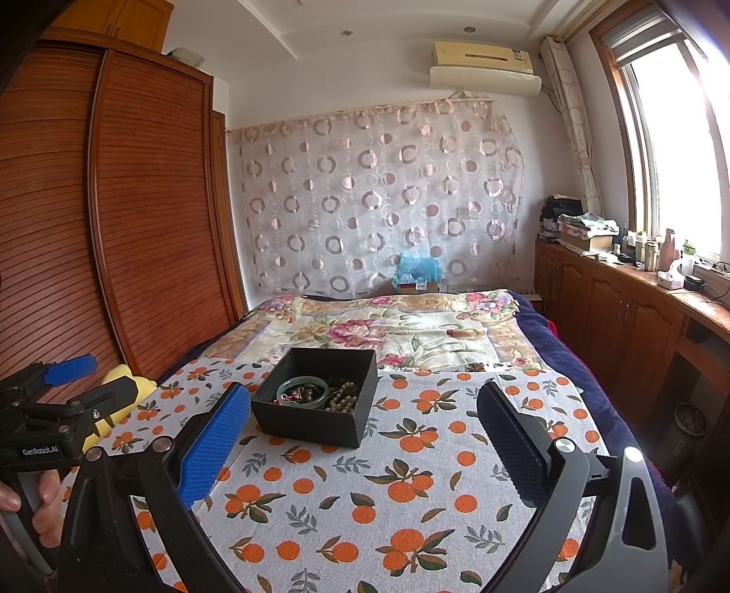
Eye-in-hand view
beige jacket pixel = not in this picture
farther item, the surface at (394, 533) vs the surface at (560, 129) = surface at (560, 129)
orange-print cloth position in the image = (411, 493)
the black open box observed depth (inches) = 11
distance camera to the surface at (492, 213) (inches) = 74
